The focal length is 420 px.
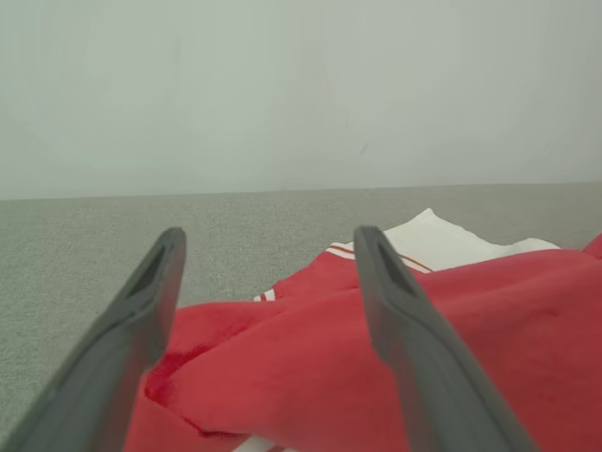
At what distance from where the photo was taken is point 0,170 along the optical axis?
0.55m

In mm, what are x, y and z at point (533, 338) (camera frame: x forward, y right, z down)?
(225, 121, 59)

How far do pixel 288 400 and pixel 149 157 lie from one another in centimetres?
49.5

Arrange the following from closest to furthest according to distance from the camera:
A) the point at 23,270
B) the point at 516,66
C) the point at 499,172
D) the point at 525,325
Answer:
the point at 525,325 < the point at 23,270 < the point at 516,66 < the point at 499,172

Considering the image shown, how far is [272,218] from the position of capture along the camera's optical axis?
39.9cm

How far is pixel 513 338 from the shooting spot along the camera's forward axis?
0.22 metres

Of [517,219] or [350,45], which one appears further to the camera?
[350,45]

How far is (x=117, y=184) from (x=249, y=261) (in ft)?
1.18

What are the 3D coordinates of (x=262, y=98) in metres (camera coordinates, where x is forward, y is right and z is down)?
(0.580, -0.054, -0.179)

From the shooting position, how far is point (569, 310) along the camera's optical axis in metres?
0.24

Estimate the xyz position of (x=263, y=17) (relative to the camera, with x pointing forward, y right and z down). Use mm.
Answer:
(534, -48, -269)

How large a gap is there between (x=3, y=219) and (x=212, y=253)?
22.6 centimetres

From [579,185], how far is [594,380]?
40.1cm

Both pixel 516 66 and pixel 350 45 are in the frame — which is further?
pixel 516 66

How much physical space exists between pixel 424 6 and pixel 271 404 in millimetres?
574

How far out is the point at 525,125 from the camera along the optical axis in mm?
684

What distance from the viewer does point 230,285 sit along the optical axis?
0.979ft

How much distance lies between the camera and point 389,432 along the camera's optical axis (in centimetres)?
17.8

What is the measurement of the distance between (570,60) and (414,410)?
74.4 cm

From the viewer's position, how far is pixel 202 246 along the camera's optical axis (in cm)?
34.4

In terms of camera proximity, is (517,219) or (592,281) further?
(517,219)

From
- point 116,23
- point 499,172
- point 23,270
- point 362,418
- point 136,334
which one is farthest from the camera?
point 499,172

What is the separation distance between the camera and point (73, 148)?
0.56 meters
